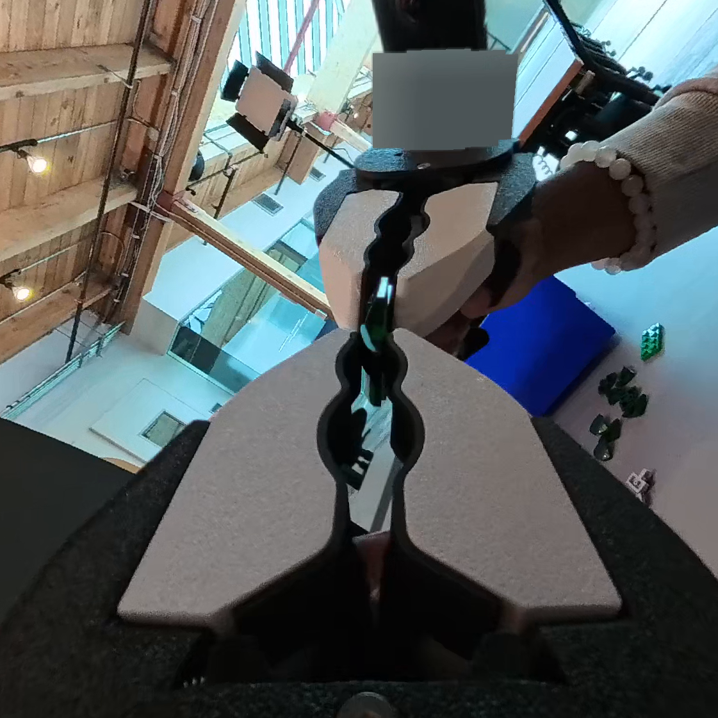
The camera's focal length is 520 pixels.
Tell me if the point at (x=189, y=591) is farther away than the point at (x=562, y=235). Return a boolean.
false
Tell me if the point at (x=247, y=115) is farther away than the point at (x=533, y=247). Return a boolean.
true
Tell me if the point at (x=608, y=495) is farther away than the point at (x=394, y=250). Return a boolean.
false
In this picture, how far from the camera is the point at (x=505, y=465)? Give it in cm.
It's 8.4cm away.
